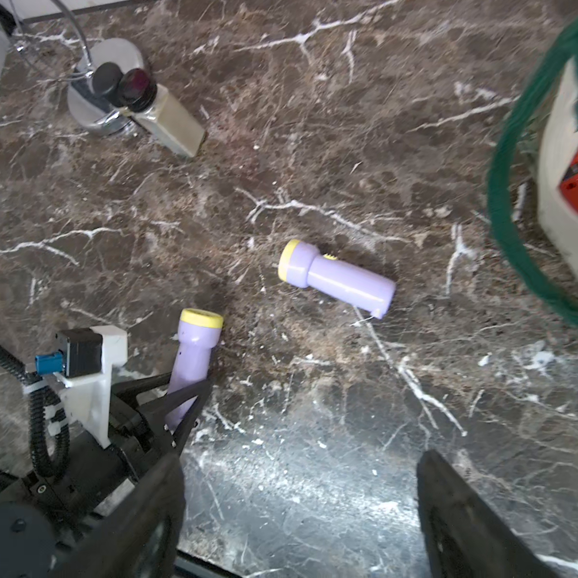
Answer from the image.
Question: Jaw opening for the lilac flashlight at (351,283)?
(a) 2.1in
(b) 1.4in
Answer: (b)

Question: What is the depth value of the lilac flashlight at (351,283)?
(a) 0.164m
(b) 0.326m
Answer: (b)

